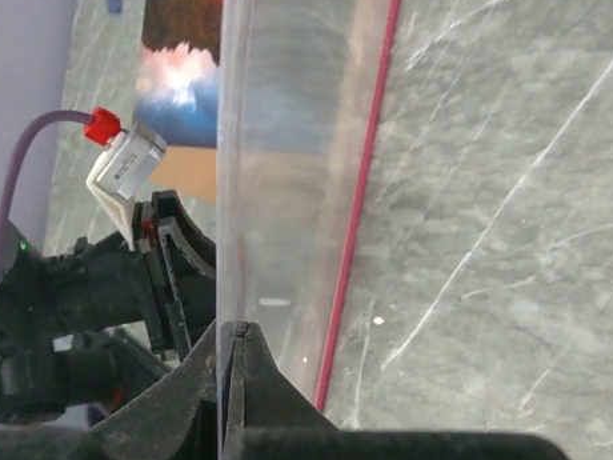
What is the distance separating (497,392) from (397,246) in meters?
0.110

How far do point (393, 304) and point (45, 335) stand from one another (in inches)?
9.27

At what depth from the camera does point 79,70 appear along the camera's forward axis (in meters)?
0.748

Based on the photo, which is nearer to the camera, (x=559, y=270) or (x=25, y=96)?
(x=559, y=270)

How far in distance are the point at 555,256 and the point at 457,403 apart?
105mm

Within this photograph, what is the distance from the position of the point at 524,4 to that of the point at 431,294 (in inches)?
6.92

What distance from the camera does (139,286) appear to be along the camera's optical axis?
36.9cm

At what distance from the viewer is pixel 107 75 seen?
0.693 metres

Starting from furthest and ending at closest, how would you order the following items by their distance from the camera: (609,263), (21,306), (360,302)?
(360,302) > (21,306) > (609,263)

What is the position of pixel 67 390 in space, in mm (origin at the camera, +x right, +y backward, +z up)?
(-248, -572, -165)

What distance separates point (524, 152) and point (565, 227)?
48 mm

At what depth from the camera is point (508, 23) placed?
348mm

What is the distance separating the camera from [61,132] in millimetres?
780

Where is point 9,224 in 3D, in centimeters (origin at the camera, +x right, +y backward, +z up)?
(-16.9, -31.7, 0.3)

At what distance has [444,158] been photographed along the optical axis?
372 mm

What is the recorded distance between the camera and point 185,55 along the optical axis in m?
0.569

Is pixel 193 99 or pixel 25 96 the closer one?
pixel 193 99

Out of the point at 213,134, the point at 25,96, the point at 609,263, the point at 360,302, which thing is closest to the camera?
the point at 609,263

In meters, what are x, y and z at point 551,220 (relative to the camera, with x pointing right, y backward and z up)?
(0.132, -0.325, 0.005)

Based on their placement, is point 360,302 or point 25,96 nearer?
point 360,302

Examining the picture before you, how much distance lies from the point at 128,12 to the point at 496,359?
55.2 centimetres

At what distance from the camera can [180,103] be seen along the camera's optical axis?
1.869ft

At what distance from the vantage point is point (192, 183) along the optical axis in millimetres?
552
